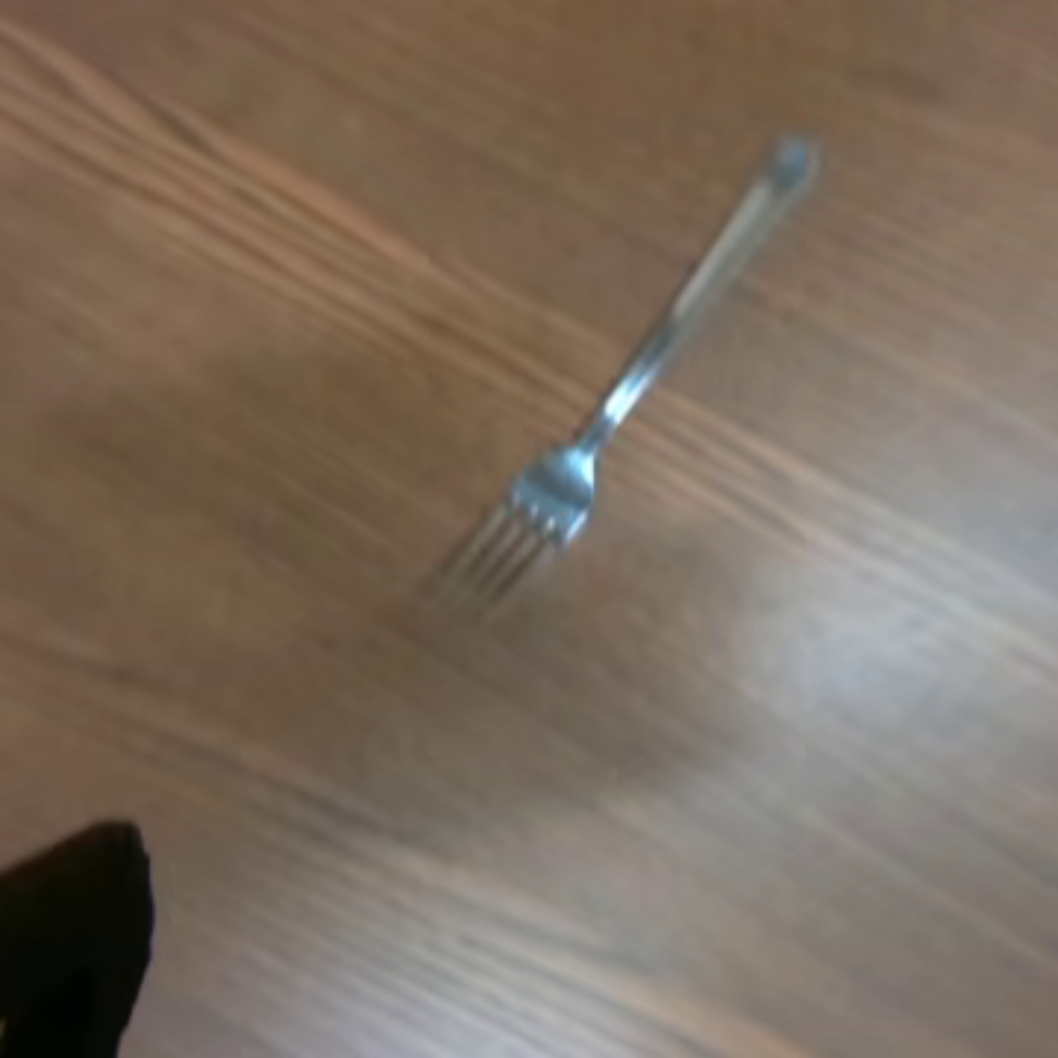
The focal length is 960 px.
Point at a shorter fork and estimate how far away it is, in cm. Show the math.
Pixel: (530, 527)
Opposite edges: (465, 605), (816, 166)
Size in pixels = sqrt((816 - 465)**2 + (605 - 166)**2) = 562 px
Actual size ~ 17.6 cm
Distance = focal length * actual size / size in pixels = 960 * 17.6 / 562 = 30.1 cm
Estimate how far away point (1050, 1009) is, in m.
0.294
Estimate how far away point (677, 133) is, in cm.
30.1
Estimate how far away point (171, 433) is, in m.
0.302
